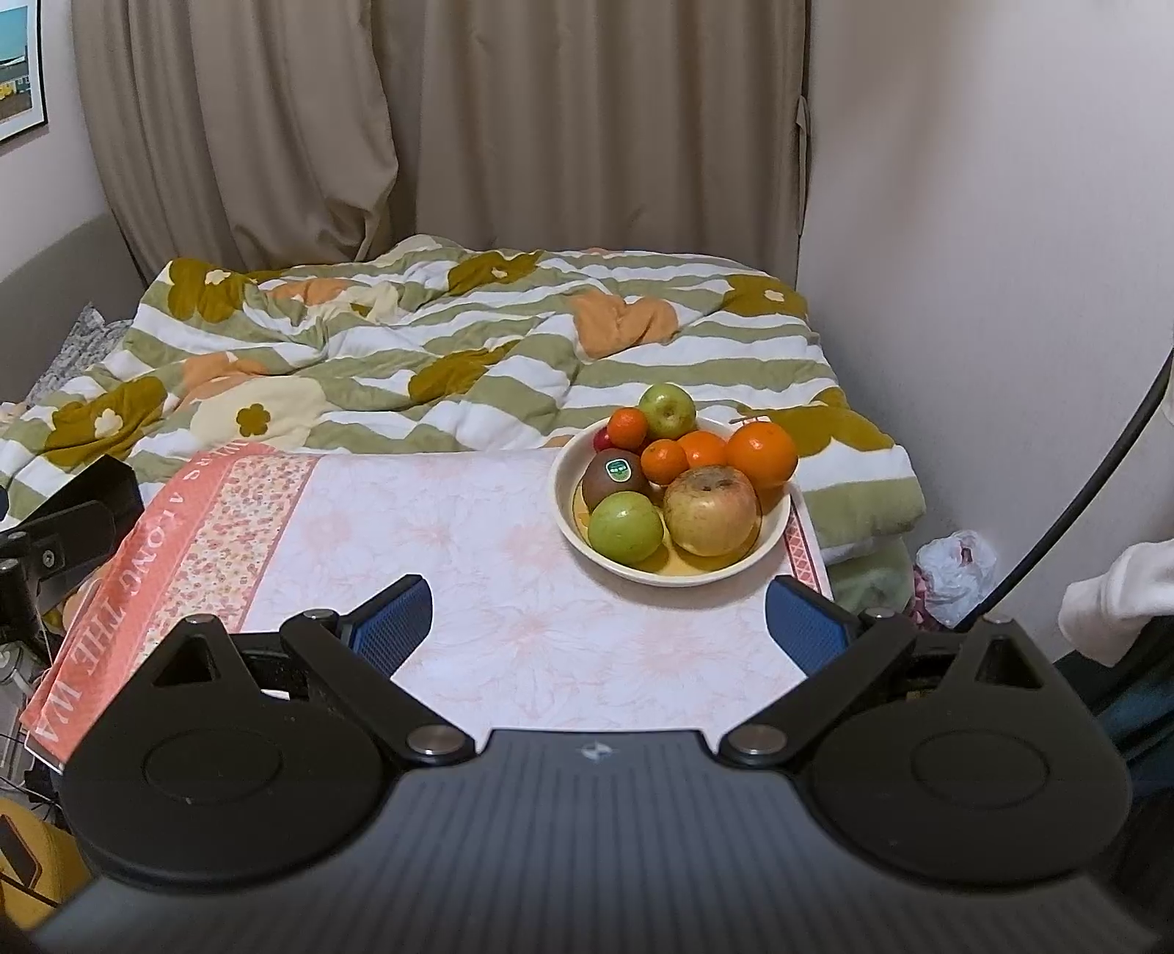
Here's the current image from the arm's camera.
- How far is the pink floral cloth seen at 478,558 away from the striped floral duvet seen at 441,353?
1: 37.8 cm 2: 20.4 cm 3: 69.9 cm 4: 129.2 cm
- 3
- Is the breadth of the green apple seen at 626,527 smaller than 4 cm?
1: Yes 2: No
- 2
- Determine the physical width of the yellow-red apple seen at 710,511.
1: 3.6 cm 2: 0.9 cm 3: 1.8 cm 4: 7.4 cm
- 4
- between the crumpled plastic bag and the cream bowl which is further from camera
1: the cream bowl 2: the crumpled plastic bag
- 2
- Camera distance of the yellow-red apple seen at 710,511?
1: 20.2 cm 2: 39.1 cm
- 2
